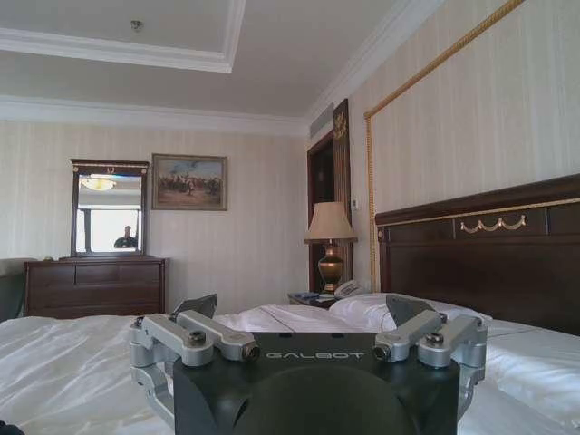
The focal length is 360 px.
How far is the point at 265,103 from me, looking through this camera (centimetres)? approximately 380.0 cm
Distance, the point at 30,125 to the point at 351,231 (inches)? approximately 131.1 in
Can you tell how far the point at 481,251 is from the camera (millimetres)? approximately 1576 mm
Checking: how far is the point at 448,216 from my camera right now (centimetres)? approximately 178.0 cm
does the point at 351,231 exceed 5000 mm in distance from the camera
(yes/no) no
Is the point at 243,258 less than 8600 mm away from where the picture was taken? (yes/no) yes
